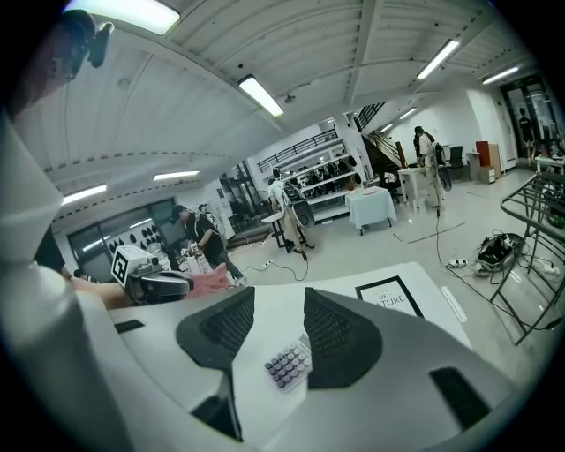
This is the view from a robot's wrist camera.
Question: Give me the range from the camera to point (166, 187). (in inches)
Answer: Close to 137.9 inches.

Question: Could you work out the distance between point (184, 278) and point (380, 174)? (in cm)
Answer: About 405.4 centimeters, straight-line.

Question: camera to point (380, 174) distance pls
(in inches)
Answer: Around 113.8 inches.

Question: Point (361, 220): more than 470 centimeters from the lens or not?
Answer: no

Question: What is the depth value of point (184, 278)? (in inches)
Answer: 8.3 inches.

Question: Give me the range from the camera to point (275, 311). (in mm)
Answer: 447 millimeters from the camera.

